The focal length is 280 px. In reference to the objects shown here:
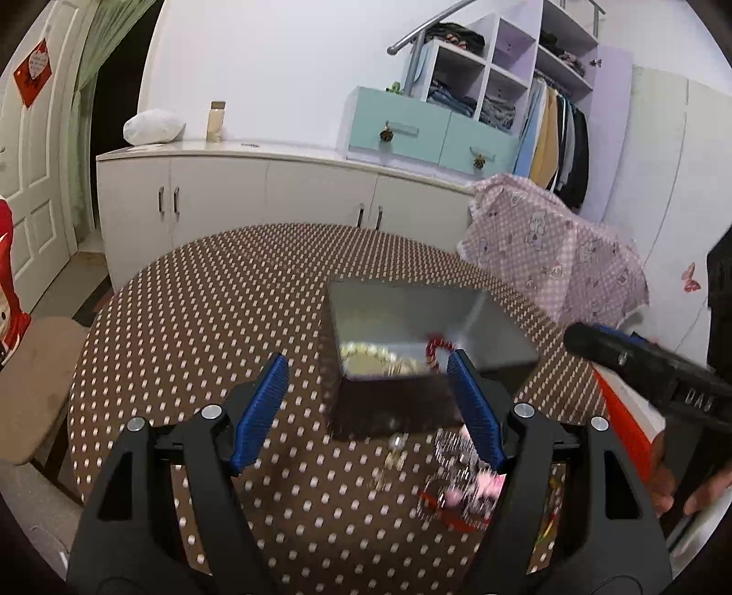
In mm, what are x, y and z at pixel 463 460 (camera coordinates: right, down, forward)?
(64, 119, 154)

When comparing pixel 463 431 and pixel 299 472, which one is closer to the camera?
pixel 299 472

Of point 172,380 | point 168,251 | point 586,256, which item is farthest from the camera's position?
point 168,251

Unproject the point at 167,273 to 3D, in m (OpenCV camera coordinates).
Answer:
(-0.228, -0.010, 0.263)

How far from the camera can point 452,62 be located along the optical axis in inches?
36.27

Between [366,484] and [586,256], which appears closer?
[366,484]

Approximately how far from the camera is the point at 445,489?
0.438 ft

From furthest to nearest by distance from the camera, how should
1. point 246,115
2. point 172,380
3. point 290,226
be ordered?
point 246,115
point 290,226
point 172,380

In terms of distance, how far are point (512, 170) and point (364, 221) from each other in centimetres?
71.2

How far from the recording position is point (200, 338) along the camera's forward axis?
0.202 metres

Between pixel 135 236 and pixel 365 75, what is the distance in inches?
49.01

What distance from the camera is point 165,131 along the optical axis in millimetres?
901

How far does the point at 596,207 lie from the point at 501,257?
29.29 inches

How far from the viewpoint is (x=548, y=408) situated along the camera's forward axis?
206mm

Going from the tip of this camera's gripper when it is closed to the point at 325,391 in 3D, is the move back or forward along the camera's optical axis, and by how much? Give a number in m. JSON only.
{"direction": "forward", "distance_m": 0.040}

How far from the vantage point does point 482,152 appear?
1024 mm

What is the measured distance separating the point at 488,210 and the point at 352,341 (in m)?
0.970

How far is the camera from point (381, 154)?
3.228 feet

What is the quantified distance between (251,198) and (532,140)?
1.167 metres

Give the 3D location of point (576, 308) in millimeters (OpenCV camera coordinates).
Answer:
(722, 91, 782)

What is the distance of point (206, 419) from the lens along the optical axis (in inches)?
2.55

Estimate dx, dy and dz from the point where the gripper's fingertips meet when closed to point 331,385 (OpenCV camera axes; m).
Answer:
(-0.019, 0.022, 0.017)

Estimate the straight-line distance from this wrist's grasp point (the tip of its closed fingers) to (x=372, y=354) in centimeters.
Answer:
9.8

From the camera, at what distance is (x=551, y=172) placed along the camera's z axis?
3.331 feet

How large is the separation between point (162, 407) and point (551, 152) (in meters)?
1.439

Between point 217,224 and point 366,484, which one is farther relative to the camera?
point 217,224

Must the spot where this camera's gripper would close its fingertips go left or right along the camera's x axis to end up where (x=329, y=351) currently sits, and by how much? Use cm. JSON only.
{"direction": "left", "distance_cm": 2.2}
